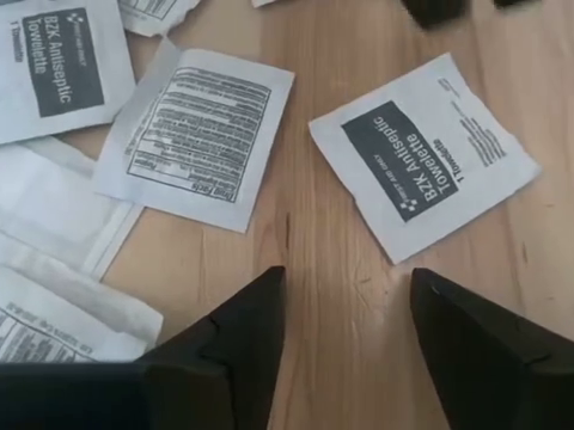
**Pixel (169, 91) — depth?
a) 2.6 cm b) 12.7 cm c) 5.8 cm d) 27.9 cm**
b

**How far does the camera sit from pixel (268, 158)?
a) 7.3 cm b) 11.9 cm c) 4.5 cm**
b

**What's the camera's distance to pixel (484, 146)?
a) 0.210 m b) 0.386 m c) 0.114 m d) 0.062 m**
c

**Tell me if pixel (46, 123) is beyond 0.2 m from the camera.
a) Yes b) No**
b

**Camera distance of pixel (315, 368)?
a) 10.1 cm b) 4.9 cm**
a

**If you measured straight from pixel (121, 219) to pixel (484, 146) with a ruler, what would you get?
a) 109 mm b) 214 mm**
a

